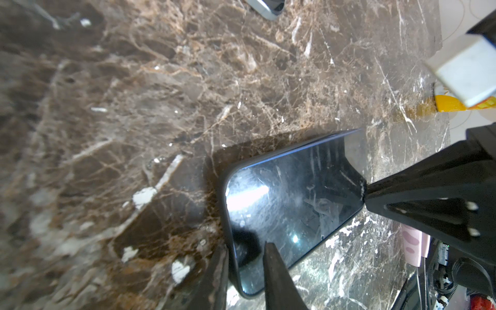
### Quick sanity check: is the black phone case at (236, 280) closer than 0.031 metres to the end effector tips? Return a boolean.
true

